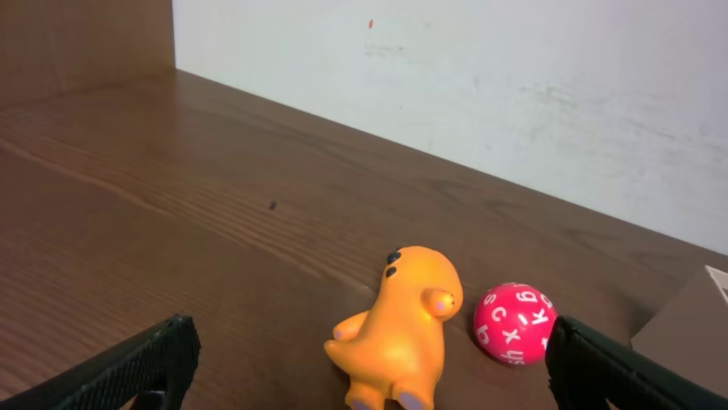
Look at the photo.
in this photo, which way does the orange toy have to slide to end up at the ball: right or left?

right

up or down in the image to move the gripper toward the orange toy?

down

